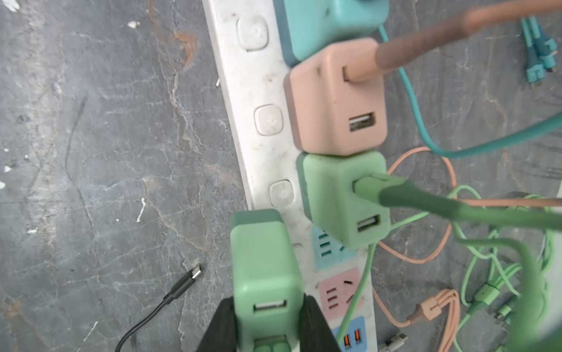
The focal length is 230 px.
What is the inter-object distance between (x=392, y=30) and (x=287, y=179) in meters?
0.14

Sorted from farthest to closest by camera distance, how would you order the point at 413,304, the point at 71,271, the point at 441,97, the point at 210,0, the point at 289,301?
the point at 413,304 → the point at 441,97 → the point at 71,271 → the point at 210,0 → the point at 289,301

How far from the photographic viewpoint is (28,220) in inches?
4.76

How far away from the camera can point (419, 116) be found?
0.20 meters

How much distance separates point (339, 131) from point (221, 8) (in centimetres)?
8.2

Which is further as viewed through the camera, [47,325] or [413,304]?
[413,304]

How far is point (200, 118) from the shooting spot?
0.14m

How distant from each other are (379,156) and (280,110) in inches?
2.24

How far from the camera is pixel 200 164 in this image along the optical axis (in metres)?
0.15

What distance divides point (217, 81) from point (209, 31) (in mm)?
26

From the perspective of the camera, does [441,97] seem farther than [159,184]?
Yes

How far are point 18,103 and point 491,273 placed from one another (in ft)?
1.46

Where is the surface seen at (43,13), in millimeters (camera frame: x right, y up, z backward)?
(-122, 78, -109)

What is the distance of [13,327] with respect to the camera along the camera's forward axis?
127 millimetres

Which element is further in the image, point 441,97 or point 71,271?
point 441,97

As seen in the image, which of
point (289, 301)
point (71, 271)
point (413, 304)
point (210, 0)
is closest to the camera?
point (289, 301)

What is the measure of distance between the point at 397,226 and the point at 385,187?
0.498 ft

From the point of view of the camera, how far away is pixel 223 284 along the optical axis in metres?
0.17

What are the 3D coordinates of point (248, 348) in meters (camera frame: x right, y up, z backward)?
(-0.010, -0.047, -0.066)

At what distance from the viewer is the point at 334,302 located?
0.543 ft

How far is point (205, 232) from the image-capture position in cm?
15.7

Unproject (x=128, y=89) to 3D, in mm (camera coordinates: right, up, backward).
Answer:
(-90, 47, -127)

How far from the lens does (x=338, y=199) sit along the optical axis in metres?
0.11
